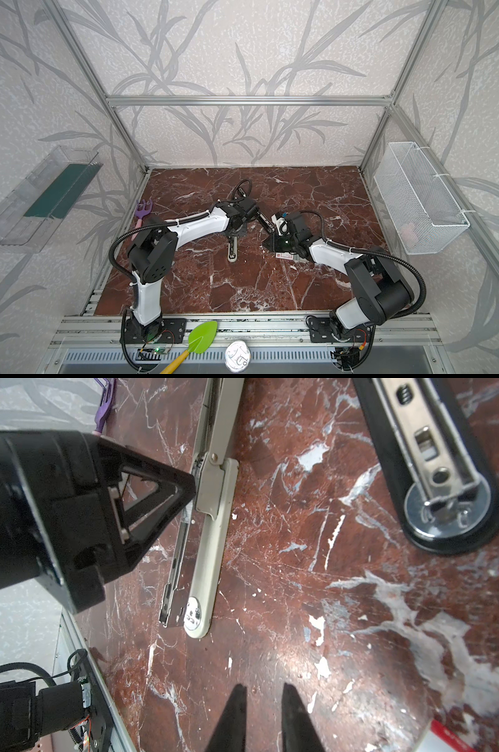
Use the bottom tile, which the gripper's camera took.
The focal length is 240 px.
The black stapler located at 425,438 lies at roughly 8.8 cm from the camera.
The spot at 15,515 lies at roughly 9.9 cm from the camera.
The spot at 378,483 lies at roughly 12.4 cm from the camera.
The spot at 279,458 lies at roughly 17.2 cm from the camera.
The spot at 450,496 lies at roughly 7.7 cm from the camera.
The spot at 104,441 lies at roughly 11.2 cm from the camera.
